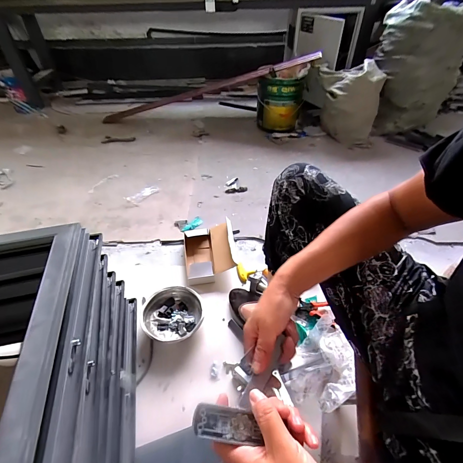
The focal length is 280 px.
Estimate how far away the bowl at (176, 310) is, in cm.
85.9
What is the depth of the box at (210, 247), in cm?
103.6
